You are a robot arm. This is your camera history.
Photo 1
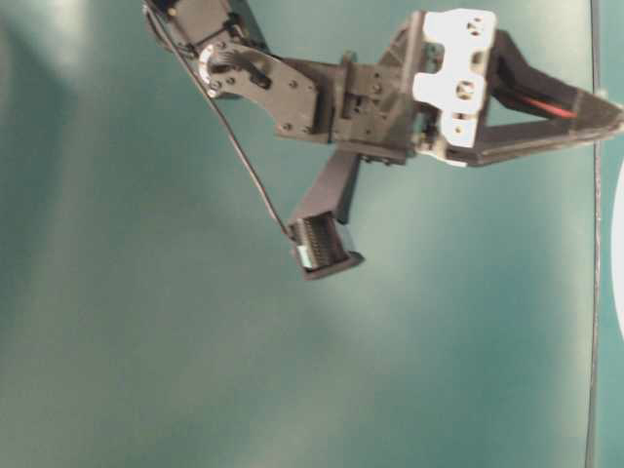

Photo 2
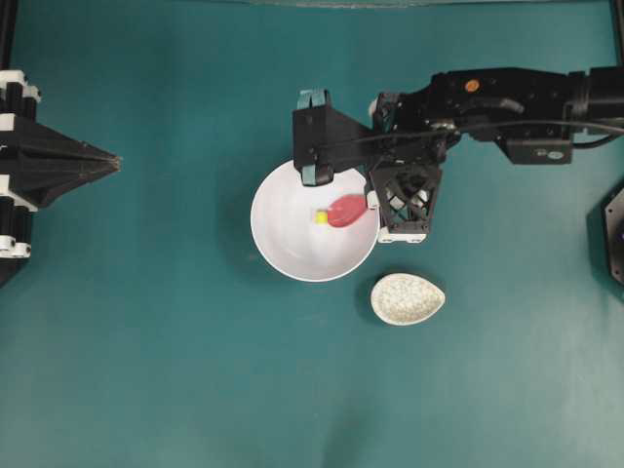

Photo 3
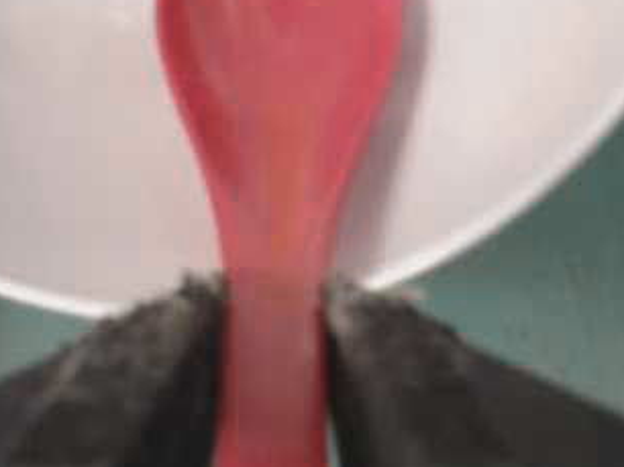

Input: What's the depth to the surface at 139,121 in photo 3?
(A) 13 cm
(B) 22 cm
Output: (B) 22 cm
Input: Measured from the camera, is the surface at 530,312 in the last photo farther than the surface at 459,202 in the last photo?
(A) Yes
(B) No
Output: (A) Yes
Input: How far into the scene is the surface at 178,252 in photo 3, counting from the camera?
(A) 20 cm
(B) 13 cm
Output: (A) 20 cm
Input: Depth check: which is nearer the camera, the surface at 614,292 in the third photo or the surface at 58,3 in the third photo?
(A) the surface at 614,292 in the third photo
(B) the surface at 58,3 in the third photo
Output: (B) the surface at 58,3 in the third photo
